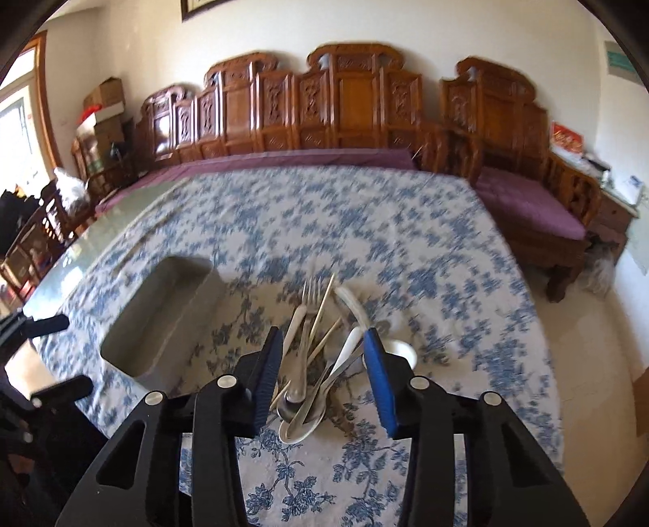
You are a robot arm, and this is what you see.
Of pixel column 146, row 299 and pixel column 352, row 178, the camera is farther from pixel column 352, row 178.
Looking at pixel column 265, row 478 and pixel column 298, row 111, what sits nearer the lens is pixel column 265, row 478.
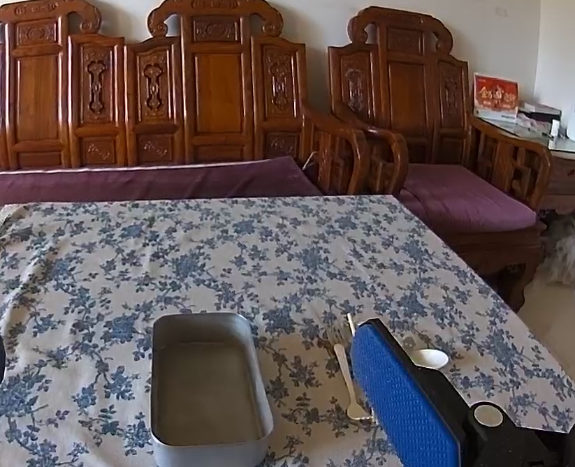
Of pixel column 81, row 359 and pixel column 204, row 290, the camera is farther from pixel column 204, row 290.
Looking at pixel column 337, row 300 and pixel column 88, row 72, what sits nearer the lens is pixel column 337, row 300.
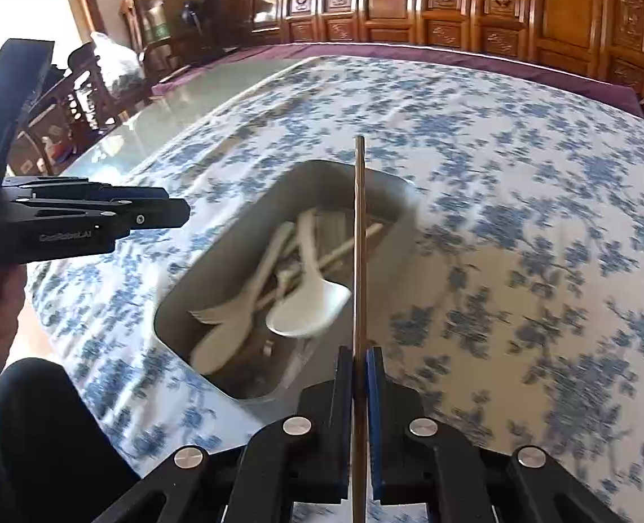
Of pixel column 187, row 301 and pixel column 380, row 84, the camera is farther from pixel column 380, row 84.
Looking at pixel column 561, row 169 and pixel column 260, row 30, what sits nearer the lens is pixel column 561, row 169.
